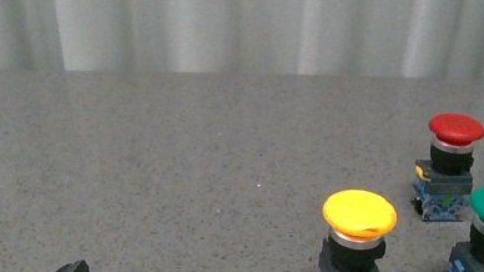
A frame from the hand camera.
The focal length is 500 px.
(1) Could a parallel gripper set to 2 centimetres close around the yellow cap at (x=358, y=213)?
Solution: no
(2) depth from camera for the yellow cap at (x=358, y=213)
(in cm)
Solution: 25.9 centimetres
